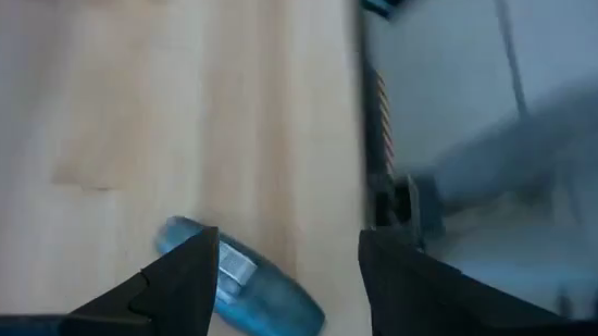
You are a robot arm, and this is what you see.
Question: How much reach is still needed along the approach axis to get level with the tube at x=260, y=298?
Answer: 6.6 cm

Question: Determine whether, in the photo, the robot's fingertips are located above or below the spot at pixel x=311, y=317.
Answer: above

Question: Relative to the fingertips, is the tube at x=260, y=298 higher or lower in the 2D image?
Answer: lower

